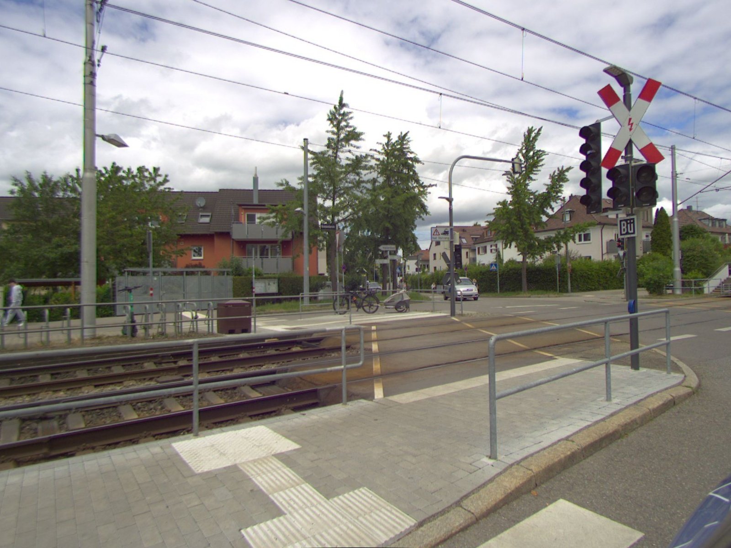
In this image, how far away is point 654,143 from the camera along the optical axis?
668cm

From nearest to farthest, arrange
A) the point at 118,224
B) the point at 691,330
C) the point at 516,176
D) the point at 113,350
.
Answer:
1. the point at 113,350
2. the point at 691,330
3. the point at 118,224
4. the point at 516,176

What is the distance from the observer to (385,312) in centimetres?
1810

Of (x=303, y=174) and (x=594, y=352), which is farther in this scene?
(x=303, y=174)

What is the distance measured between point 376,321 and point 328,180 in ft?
42.1

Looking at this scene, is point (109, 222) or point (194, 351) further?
point (109, 222)

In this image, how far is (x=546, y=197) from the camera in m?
36.4

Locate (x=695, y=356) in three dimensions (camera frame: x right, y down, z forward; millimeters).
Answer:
(5718, 1383, 7946)

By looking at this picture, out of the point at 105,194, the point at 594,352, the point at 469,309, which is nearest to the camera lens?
the point at 594,352

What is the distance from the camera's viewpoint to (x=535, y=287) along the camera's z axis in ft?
133

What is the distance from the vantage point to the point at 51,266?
23.1 m

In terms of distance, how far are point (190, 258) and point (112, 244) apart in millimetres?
14097

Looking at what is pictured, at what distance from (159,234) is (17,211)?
7.40 meters

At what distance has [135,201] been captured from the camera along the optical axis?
2427 centimetres

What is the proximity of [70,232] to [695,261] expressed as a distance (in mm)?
39253

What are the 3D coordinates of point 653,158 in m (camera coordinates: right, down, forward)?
(4.15, -1.61, 6.58)

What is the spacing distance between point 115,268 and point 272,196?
18699 mm

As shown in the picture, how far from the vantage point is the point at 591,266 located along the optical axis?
41768 mm

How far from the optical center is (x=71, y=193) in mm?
25384

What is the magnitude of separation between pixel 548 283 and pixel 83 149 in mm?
37444

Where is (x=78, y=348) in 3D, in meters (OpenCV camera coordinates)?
(-6.04, 1.50, 9.48)

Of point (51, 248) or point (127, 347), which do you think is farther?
point (51, 248)

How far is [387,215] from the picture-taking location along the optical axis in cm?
2909
